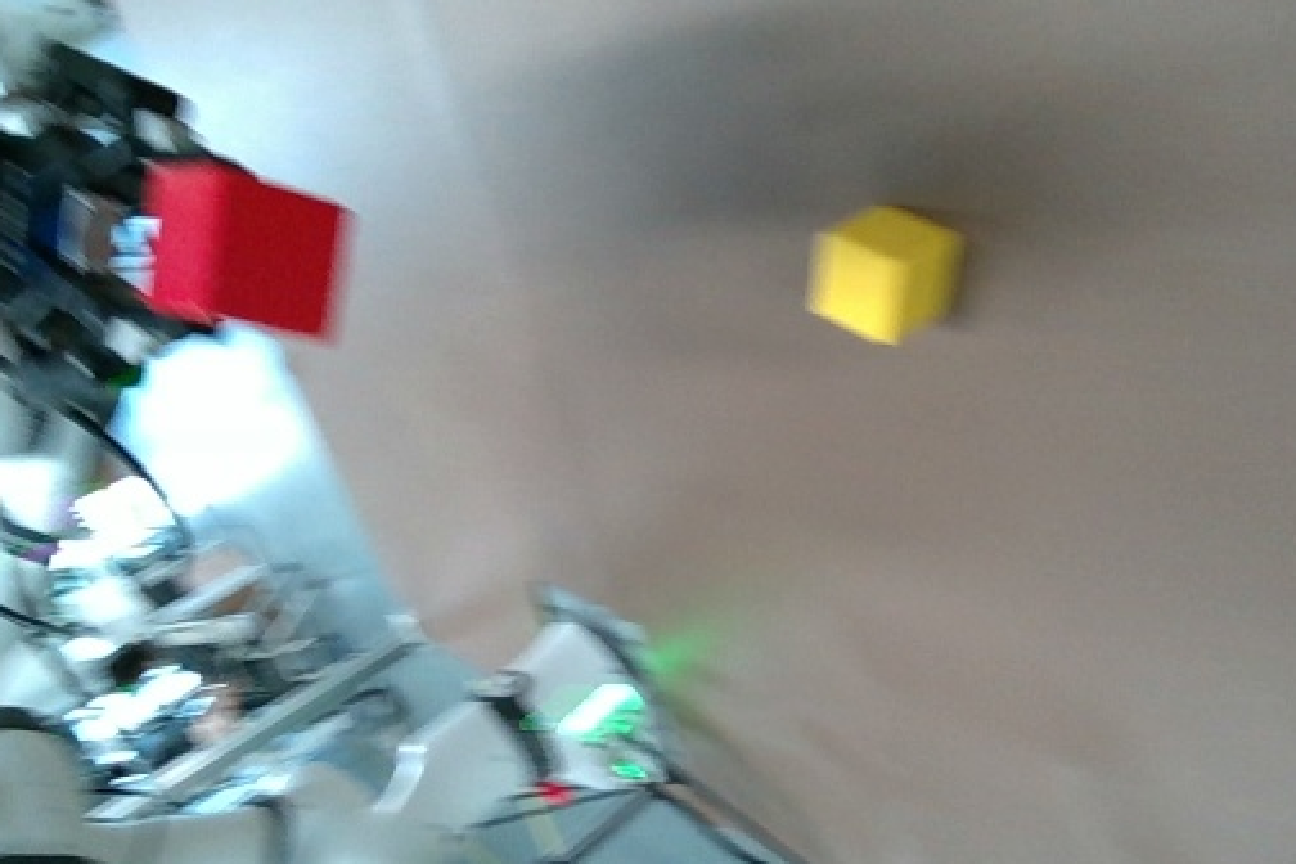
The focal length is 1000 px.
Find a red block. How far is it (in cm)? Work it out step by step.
Pixel: (245, 250)
Opposite edges: (155, 236), (341, 257)
Size in pixels = sqrt((341 - 155)^2 + (257 - 236)^2) = 187 px
Real size: about 6.5 cm
Distance from the camera = focal length * real size / size in pixels = 1000 * 6.5 / 187 = 34.8 cm
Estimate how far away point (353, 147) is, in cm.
98.3
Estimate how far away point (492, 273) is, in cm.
90.1
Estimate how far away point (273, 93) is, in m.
1.06
